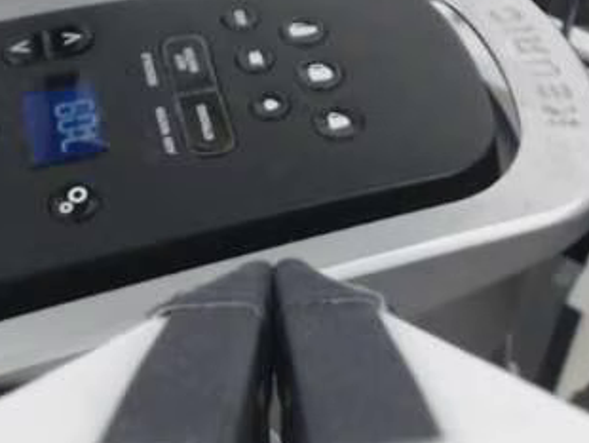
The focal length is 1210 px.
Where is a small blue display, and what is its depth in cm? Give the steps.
Position in the image: (63, 115)
Endpoints: (27, 126), (100, 114)
Size in pixels = sqrt((100 - 27)**2 + (126 - 114)**2) = 74 px
True size ~ 1.6 cm
Depth = focal length * true size / size in pixels = 1210 * 1.6 / 74 = 26.2 cm
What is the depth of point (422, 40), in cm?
28.1
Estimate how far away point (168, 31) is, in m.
0.283
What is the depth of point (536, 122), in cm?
27.0
